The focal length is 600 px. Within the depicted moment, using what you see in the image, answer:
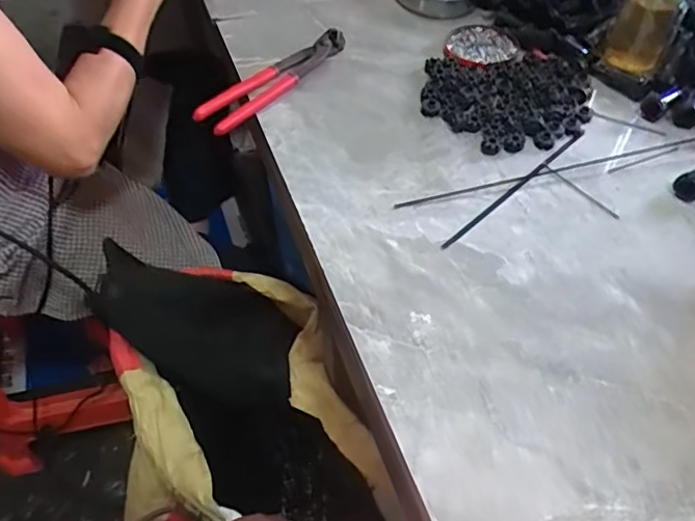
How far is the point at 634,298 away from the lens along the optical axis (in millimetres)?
456

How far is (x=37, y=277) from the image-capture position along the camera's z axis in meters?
0.742

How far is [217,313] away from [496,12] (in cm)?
47.8

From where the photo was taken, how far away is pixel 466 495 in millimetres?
357

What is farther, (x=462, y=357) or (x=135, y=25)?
(x=135, y=25)

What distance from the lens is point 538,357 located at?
0.421m

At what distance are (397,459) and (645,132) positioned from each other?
1.327 feet

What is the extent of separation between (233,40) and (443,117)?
0.956ft

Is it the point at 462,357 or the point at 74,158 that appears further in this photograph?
the point at 74,158

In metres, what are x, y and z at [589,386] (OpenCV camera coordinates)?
(0.165, 0.086, 0.406)

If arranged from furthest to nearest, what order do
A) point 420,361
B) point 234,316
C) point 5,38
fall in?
1. point 234,316
2. point 5,38
3. point 420,361

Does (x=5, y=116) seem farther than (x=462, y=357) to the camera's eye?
Yes

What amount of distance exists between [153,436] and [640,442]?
1.375 feet

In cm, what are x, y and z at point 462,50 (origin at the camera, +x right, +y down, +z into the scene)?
(13.0, -23.7, 67.2)

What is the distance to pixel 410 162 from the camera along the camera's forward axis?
55.2cm

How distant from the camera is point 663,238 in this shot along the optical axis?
1.643 ft

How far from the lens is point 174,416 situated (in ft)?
1.921

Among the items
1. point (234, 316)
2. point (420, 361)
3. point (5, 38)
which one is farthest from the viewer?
point (234, 316)

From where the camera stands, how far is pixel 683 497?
0.359m

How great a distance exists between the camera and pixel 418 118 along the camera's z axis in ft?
1.952

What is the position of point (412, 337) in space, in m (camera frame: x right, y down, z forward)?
(0.047, 0.056, 0.430)

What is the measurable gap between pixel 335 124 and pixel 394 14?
0.253 meters

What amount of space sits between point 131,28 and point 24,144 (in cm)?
24.7
